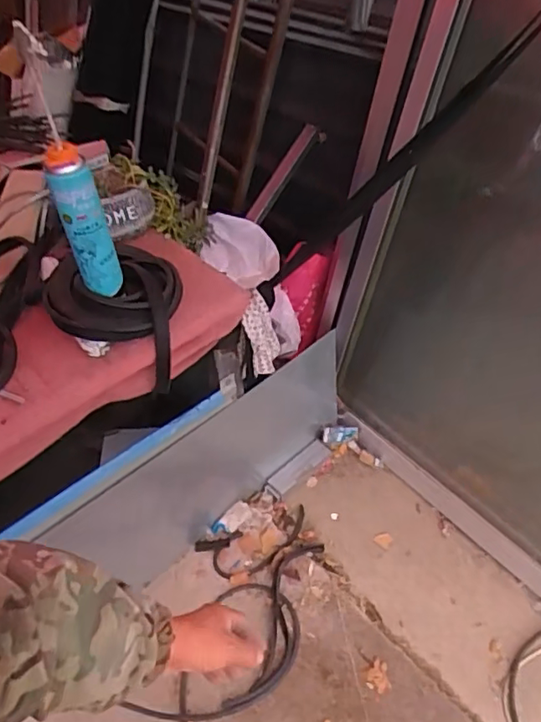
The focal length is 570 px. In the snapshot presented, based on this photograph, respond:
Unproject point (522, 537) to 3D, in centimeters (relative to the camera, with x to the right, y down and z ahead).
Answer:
(61.8, 43.3, 140.7)

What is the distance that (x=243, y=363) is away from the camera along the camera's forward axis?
1316 millimetres

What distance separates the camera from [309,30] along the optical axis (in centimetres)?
167.0

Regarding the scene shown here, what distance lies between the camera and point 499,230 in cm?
164.1

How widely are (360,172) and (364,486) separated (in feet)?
2.755

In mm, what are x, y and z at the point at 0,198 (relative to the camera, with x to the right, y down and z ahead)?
(-570, -342, 1208)

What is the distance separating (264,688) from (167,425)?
0.609 metres

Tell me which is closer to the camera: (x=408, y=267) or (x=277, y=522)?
(x=277, y=522)

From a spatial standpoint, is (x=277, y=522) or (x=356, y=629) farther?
(x=277, y=522)

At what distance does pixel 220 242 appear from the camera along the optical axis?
6.078 feet

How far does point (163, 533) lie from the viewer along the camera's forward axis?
1.504 m

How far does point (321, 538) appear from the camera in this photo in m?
1.493

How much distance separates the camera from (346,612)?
4.488ft

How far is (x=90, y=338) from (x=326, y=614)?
87.5cm

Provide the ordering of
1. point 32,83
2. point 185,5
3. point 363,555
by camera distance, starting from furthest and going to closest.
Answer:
point 185,5 > point 32,83 > point 363,555

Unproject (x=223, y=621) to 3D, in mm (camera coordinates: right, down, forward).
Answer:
(-50, 275, 605)

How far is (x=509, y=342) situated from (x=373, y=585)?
85.5 cm

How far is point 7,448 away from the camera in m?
0.896

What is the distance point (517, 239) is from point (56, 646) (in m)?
1.593

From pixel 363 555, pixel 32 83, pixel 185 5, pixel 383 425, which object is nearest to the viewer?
pixel 363 555

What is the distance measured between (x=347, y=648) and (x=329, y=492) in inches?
16.18

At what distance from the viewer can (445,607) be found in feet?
4.499

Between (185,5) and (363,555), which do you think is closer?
(363,555)
